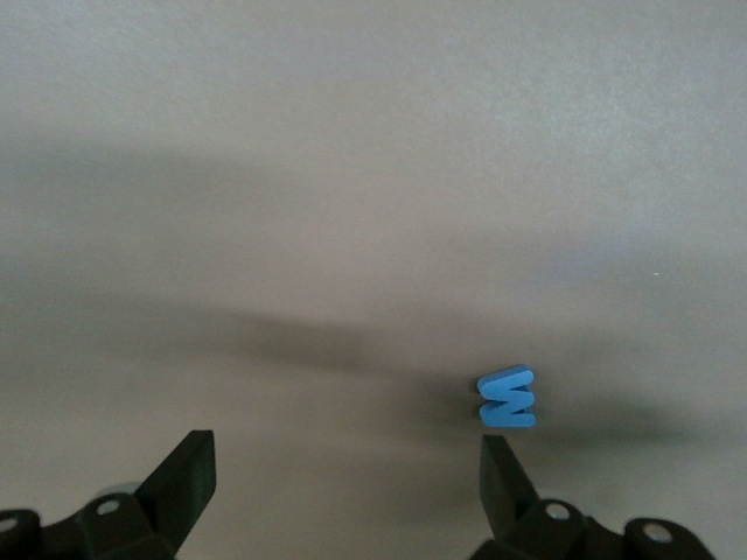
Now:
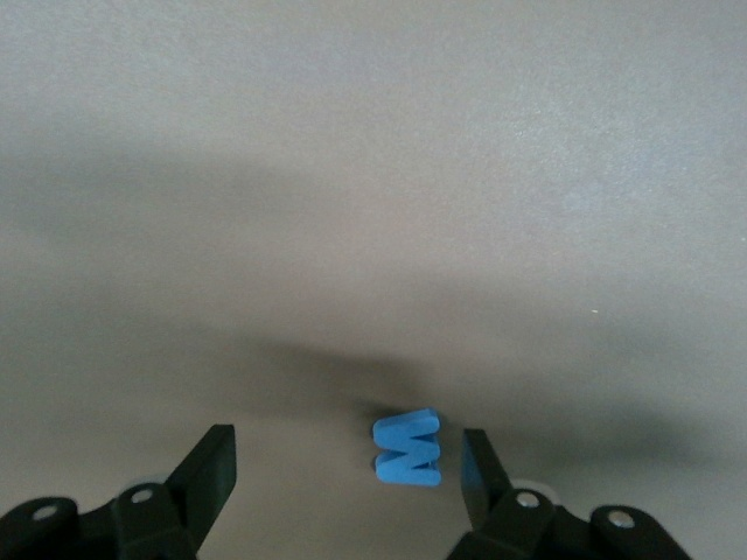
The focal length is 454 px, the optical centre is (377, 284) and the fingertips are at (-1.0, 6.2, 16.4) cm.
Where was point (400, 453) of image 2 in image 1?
[502, 402]
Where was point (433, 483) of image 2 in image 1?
[529, 424]
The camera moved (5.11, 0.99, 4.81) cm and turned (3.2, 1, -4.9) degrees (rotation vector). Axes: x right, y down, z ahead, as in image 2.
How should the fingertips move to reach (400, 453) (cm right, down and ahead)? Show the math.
In image 1: (502, 402)
Lens distortion: small
With the camera's turn undone = (502, 402) rotated by (-3.2, -1, 4.9) degrees = (484, 439)
Parallax in x = 484 - 400 = 84 px
Pixels from centre = 484 - 377 = 107 px
Depth = (focal length × move right - pixels from centre × move ahead) / parallax = (454 × 5.11 - 107 × 4.81) / 84 = (2319.94 - 514.67) / 84 = 1805.27 / 84 = 21.5 cm
Right of the camera = (x - centre x) × depth / focal length = (400 - 377) × 21.5 / 454 = 1.1 cm
Down from the camera = (y - centre y) × depth / focal length = (453 - 284) × 21.5 / 454 = 8.0 cm
Offset = (right, down, depth) - fingertips = (1.1, 8.0, 21.5) - (-1.0, 6.2, 16.4) = (2.1, 1.8, 5.1) cm
Between the fingers? no
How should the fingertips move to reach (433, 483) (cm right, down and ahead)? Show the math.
In image 1: (529, 424)
Lens distortion: small
With the camera's turn undone = (529, 424) rotated by (-3.2, -1, 4.9) degrees = (509, 464)
Parallax in x = 509 - 433 = 76 px
Pixels from centre = 509 - 377 = 132 px
Depth = (focal length × move right - pixels from centre × move ahead) / parallax = (454 × 5.11 - 132 × 4.81) / 76 = (2319.94 - 634.92) / 76 = 1685.02 / 76 = 22.2 cm
Right of the camera = (x - centre x) × depth / focal length = (433 - 377) × 22.2 / 454 = 2.7 cm
Down from the camera = (y - centre y) × depth / focal length = (483 - 284) × 22.2 / 454 = 9.7 cm
Offset = (right, down, depth) - fingertips = (2.7, 9.7, 22.2) - (-1.0, 6.2, 16.4) = (3.7, 3.5, 5.8) cm
Between the fingers? no
